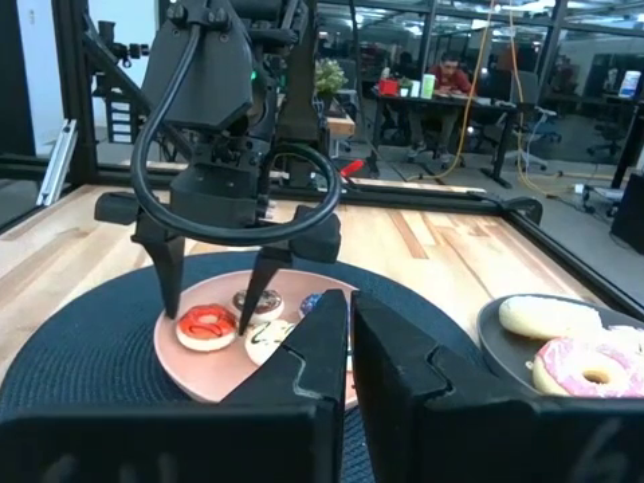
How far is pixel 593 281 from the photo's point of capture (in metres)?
0.540

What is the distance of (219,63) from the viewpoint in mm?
245

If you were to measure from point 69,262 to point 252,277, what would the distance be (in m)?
0.270

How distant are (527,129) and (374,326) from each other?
458.8 cm

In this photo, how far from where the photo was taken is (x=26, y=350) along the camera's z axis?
0.337m

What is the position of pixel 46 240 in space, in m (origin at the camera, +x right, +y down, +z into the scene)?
(-0.340, -0.001, 0.529)

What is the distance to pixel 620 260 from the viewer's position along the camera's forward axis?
284.5 centimetres

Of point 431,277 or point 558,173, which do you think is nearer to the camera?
point 431,277

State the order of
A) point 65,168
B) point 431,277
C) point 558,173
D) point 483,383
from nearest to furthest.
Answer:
point 483,383
point 431,277
point 65,168
point 558,173

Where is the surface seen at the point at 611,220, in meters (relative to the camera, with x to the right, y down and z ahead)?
(2.406, -0.173, 3.641)

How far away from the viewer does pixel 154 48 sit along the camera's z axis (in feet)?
0.811

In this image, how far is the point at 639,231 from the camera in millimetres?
3046

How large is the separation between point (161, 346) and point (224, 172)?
138mm

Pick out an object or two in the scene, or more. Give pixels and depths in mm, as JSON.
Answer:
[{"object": "cream donut", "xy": [546, 318], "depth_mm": 387}]

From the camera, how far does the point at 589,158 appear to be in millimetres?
4141

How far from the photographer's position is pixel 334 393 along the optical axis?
61mm

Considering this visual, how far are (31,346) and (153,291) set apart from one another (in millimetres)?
118

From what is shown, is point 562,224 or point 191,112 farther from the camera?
point 562,224
